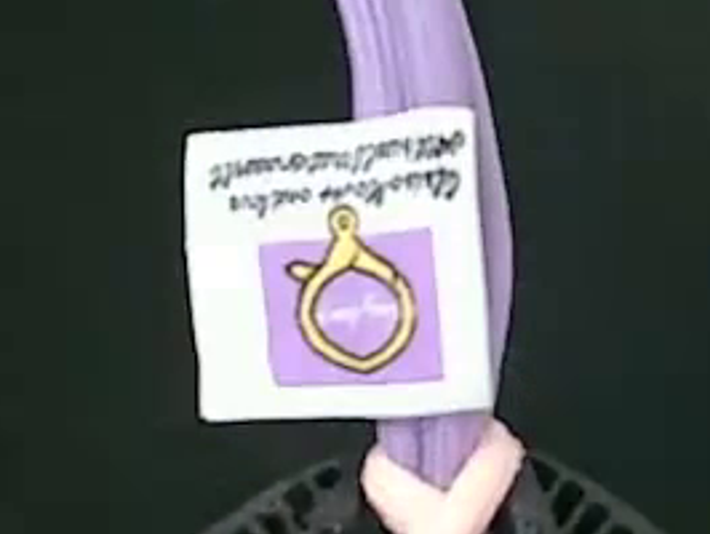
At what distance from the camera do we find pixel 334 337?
4.85 inches

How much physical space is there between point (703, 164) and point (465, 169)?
381mm

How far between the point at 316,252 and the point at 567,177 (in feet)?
1.156

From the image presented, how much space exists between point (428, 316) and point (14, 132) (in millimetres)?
350

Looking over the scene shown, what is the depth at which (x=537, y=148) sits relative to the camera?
0.468 m

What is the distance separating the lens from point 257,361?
12.5 centimetres

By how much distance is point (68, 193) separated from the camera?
1.426ft

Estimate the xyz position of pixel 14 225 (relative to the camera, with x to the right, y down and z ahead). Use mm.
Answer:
(-113, -14, 427)

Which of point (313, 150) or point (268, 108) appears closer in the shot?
point (313, 150)

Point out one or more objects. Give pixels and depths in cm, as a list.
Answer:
- white tag (340, 265): 12.3 cm

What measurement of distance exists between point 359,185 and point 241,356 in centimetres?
2.1

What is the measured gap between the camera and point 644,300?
0.444 meters

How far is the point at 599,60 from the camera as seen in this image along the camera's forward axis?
0.492 m

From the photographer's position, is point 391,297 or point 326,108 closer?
point 391,297

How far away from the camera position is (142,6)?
474mm

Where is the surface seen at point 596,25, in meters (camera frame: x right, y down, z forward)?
(0.101, -0.102, 0.501)

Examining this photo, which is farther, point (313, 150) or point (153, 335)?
point (153, 335)

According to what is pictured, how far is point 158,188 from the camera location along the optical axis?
44.0 centimetres
